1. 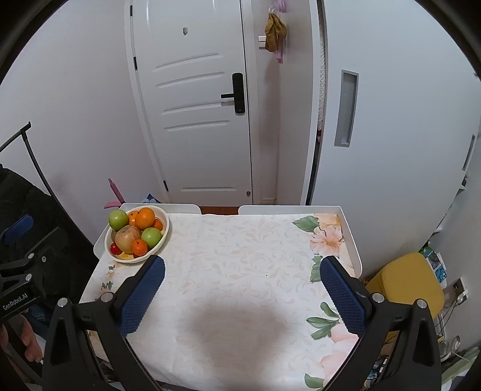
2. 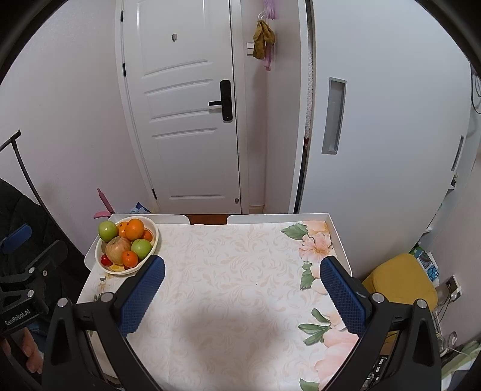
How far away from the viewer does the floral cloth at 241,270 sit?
0.379 meters
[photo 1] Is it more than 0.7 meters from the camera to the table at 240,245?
No
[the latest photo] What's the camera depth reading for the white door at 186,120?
1.109 meters
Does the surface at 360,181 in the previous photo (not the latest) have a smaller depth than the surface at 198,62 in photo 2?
Yes
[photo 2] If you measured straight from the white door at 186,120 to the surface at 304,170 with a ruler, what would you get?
0.960 meters
